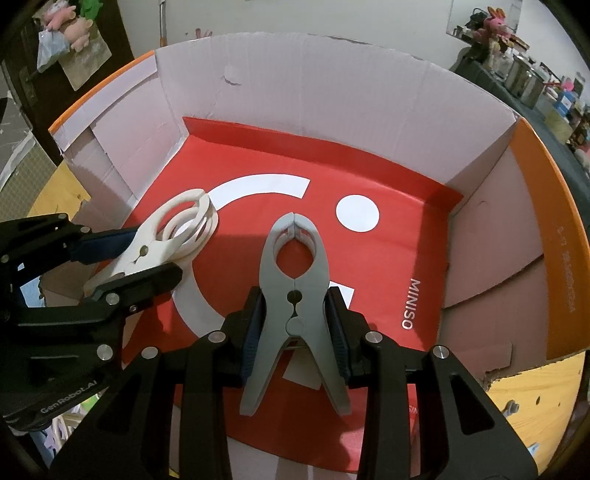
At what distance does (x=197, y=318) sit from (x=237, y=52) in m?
0.169

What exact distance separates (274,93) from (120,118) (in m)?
0.118

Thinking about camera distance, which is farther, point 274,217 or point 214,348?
point 274,217

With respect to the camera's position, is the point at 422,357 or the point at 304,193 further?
the point at 304,193

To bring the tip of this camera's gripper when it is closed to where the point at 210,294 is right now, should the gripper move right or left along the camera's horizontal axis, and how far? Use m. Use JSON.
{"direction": "left", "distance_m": 0.050}

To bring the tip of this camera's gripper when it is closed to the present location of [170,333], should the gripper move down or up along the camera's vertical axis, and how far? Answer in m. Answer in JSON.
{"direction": "down", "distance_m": 0.022}

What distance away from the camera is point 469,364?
73mm

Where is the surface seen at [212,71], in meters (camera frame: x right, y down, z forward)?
(-0.058, -0.120, 0.125)

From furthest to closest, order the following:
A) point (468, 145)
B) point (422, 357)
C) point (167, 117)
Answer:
point (167, 117)
point (468, 145)
point (422, 357)

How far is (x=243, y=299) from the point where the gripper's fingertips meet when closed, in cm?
3.0

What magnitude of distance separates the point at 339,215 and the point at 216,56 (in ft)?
0.469

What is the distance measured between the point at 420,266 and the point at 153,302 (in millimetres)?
158

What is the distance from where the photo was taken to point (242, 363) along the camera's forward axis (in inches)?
2.88

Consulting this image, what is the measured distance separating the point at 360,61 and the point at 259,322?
0.146 m

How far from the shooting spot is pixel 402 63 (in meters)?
0.085

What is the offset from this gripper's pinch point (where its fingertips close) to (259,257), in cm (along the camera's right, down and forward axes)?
(-2.1, -2.5, 0.9)

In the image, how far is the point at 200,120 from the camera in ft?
0.551

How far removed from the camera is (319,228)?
148 millimetres

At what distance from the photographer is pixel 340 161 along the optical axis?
160 mm

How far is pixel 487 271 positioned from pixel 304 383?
4.50 inches

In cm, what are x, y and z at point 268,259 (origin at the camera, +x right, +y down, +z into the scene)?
(-1.3, 1.1, 12.5)

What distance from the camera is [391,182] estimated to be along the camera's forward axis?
156mm

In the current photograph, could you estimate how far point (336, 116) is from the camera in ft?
0.434

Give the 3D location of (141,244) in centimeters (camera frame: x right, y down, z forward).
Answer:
(-9.2, 0.4, 11.7)

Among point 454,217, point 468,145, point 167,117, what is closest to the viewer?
point 468,145

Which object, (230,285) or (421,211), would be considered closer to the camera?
(230,285)

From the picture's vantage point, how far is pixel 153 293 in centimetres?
9.3
